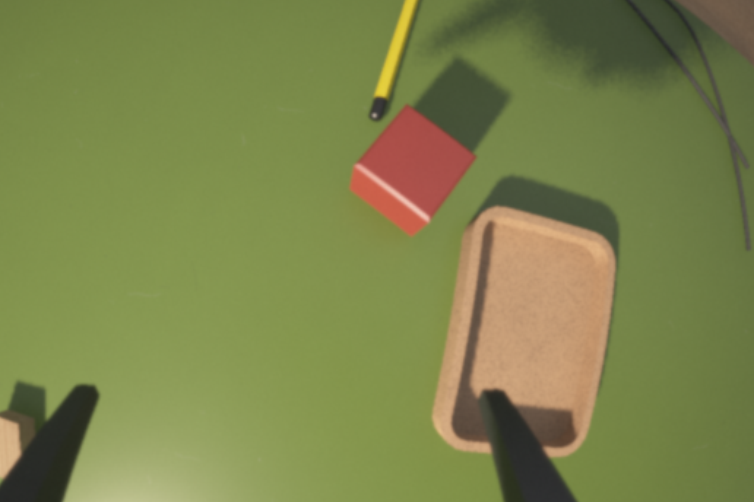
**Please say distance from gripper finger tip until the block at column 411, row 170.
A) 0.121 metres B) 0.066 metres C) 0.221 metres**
A

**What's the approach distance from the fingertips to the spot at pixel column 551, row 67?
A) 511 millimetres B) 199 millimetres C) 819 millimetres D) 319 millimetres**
B

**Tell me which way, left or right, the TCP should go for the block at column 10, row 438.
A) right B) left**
B

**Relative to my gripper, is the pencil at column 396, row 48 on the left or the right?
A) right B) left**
A

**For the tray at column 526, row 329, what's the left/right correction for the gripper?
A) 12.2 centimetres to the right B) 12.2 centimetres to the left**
A

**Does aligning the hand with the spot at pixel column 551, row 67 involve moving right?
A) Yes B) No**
A

